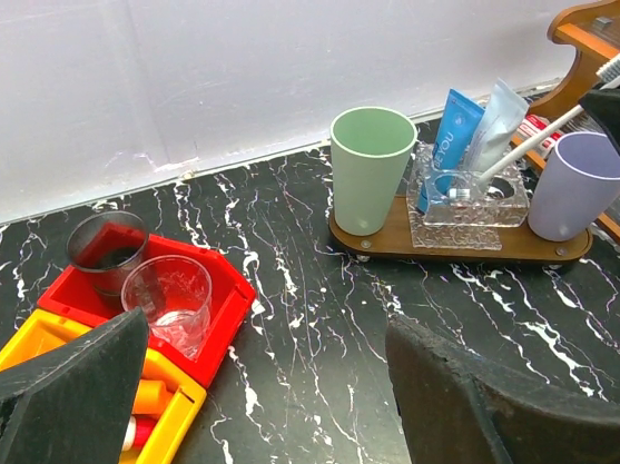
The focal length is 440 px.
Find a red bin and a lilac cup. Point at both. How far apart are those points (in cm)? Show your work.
Red bin: at (78, 298), depth ≈ 44.5 cm
Lilac cup: at (578, 184), depth ≈ 43.0 cm
Offset across the image ≈ 51.6 cm
Depth offset = 44.5 - 43.0 = 1.5 cm
Total distance = √(offset across the image² + depth offset²) = √(51.6² + 1.5²) = 51.6 cm
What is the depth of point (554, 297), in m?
0.49
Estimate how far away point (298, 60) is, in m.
0.61
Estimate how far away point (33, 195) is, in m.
0.62
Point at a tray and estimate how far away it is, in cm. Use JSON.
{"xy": [394, 238], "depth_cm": 51.9}
